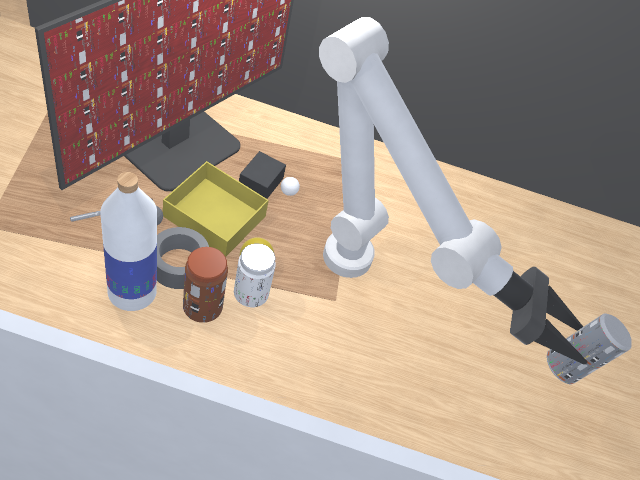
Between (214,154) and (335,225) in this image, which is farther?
(214,154)

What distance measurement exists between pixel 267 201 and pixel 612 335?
69.1cm

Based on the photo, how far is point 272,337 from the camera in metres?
1.353

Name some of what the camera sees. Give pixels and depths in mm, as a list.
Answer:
- jar [254,275]: 1299 mm

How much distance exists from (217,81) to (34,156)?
404 millimetres

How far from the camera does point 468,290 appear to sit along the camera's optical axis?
1.499 metres

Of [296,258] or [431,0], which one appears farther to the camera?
[431,0]

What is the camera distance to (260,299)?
53.58 inches

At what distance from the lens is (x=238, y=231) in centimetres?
142.2

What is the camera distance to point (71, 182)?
1.375 metres

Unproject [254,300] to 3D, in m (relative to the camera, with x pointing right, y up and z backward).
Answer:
(-0.121, -0.111, -1.357)

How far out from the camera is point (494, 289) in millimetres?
1134

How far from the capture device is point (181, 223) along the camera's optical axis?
1.449m

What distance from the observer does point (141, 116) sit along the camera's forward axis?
140.6 cm

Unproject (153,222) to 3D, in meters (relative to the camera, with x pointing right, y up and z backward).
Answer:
(-0.265, 0.028, -1.173)

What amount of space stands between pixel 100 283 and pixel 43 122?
0.431m

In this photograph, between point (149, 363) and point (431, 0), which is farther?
point (431, 0)

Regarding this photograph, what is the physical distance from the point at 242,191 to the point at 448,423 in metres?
0.607
